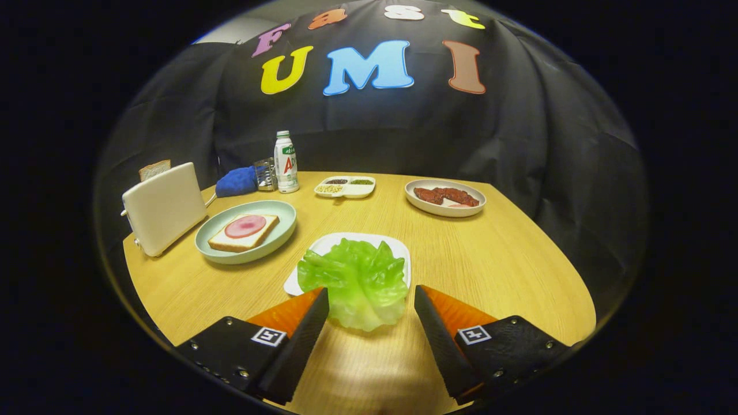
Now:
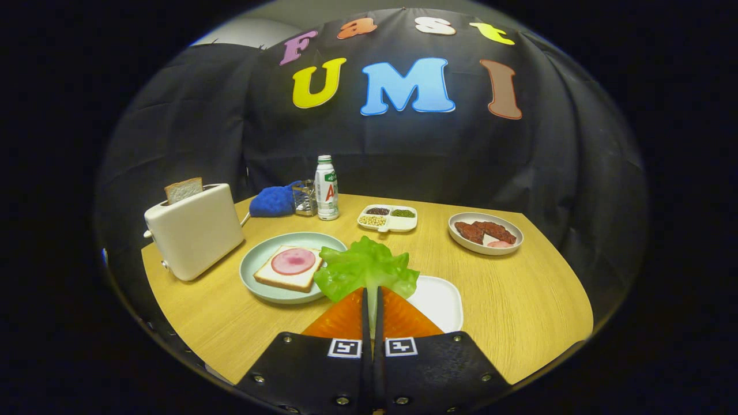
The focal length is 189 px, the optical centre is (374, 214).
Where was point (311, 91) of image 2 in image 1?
[278, 78]
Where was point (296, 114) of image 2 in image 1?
[263, 101]
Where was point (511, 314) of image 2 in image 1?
[476, 275]
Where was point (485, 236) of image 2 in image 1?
[445, 200]
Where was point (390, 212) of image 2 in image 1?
[348, 182]
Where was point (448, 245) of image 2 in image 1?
[404, 208]
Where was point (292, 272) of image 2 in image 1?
[241, 234]
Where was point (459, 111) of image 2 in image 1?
[418, 86]
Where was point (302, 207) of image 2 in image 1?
[264, 183]
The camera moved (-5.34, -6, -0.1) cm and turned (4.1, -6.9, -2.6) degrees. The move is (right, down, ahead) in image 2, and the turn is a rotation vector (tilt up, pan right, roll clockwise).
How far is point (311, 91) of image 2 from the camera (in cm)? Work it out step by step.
Match in image 1: (278, 78)
Lens distortion: too large to triangulate
Estimated depth ≈ 66.1 cm
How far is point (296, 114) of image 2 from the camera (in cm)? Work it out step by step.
Match in image 1: (263, 101)
Lens distortion: too large to triangulate
Estimated depth ≈ 73.4 cm
